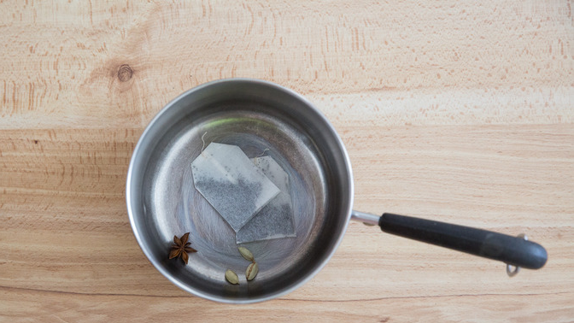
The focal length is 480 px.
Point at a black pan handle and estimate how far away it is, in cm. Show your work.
Pixel: (463, 239)
Edges: (352, 215), (547, 258)
Span in pixels = √((547 − 352)² + (258 − 215)²) = 200 px
True span ≈ 12.5 cm
Depth = focal length × true span / span in pixels = 480 × 12.5 / 200 = 30.0 cm
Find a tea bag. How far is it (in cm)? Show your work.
Pixel: (231, 183)
Edges: (202, 152), (258, 211)
Span in pixels = √((258 − 202)² + (211 − 152)²) = 81 px
True span ≈ 6.8 cm
Depth = focal length × true span / span in pixels = 480 × 6.8 / 81 = 40.3 cm
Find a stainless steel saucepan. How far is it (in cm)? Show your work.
Pixel: (307, 181)
Edges: (130, 164), (543, 256)
Span in pixels = √((543 − 130)² + (256 − 164)²) = 423 px
True span ≈ 34.8 cm
Depth = focal length × true span / span in pixels = 480 × 34.8 / 423 = 39.5 cm
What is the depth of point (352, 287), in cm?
39.6
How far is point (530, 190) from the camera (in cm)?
40.1
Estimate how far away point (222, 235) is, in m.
0.398
